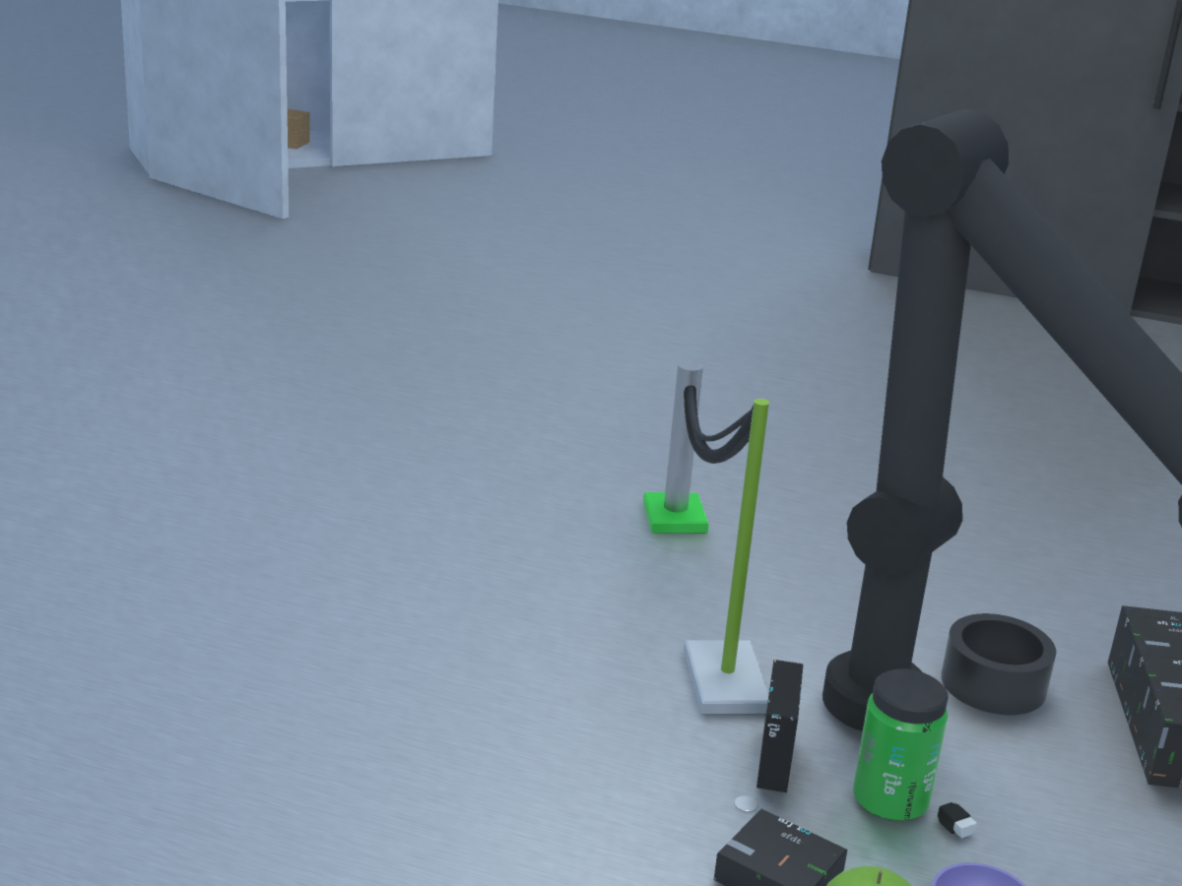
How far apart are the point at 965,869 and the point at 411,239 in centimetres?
156.2

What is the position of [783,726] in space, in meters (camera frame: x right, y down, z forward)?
(0.160, 0.235, 1.330)

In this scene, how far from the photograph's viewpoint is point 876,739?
1308 millimetres

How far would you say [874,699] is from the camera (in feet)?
4.30

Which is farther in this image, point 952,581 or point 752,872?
point 952,581

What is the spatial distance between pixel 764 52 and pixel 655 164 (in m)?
1.09

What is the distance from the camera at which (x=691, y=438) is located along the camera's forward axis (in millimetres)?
1654

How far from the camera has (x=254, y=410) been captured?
1956 mm

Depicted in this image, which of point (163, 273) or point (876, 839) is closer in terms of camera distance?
point (876, 839)

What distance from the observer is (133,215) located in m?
2.57

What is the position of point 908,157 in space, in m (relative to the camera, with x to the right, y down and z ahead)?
(0.246, -0.222, 1.242)

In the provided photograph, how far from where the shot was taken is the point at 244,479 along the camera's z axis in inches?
70.60

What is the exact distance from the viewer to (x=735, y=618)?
1.46 meters

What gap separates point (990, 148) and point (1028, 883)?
584 mm

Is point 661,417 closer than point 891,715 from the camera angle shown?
No

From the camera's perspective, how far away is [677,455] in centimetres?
173.2

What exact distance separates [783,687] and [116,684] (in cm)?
59.3
